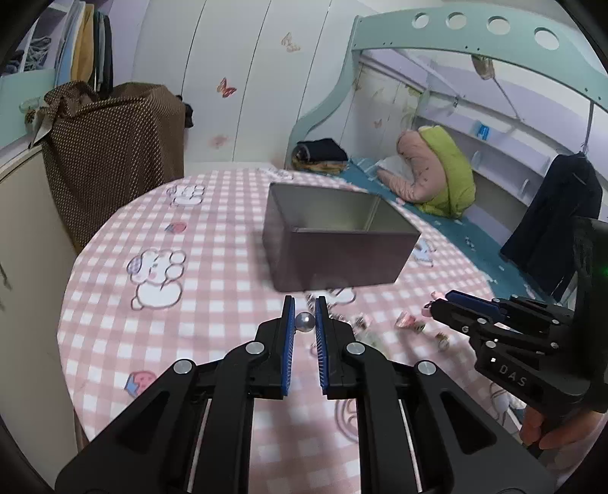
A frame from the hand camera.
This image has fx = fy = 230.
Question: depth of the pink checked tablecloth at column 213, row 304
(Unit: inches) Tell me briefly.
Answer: Its depth is about 7.1 inches.

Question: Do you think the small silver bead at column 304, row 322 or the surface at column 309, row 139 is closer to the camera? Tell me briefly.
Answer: I'd say the small silver bead at column 304, row 322.

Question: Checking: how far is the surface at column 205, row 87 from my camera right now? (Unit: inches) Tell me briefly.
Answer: The surface at column 205, row 87 sits about 41.8 inches away.

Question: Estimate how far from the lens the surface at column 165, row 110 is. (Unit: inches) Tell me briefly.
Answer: That's 24.1 inches.

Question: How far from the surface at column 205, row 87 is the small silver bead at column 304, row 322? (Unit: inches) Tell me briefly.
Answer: Close to 58.1 inches.

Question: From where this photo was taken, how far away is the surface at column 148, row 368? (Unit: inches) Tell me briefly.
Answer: Depth: 4.6 inches.

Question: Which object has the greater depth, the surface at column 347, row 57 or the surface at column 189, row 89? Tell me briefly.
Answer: The surface at column 347, row 57 is the farther one.

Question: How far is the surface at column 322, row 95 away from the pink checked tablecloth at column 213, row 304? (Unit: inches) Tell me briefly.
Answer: The distance is about 64.0 inches.

